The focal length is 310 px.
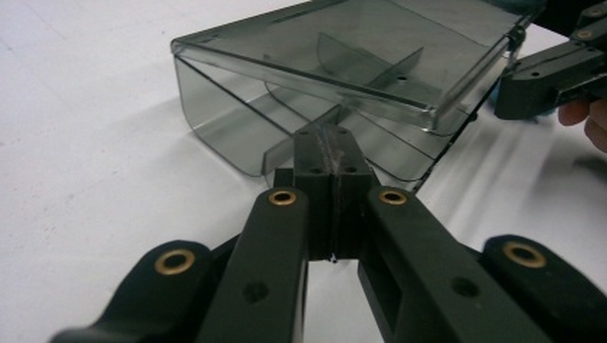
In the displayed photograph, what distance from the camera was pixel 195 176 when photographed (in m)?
0.16

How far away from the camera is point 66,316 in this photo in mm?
107

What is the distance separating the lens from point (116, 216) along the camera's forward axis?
0.440 feet

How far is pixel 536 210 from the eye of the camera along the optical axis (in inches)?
7.43

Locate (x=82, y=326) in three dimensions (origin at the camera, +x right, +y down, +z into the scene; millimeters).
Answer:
(-76, 53, 106)

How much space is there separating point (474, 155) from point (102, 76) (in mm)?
249

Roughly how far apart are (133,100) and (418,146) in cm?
18.1

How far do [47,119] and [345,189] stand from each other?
0.550 feet

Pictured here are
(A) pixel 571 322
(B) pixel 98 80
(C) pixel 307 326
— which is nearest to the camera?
(A) pixel 571 322

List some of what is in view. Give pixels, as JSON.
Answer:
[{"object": "lid", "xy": [342, 57]}]

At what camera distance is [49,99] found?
0.563 ft

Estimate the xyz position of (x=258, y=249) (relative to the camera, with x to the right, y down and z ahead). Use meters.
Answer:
(-0.009, 0.015, 0.061)

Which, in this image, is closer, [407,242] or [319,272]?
[407,242]

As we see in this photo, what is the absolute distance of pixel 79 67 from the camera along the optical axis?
0.19 metres

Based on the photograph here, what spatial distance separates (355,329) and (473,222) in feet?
0.31

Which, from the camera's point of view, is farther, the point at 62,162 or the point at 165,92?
the point at 165,92

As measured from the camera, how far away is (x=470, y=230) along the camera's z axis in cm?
16.8

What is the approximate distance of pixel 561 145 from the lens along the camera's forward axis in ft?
0.80
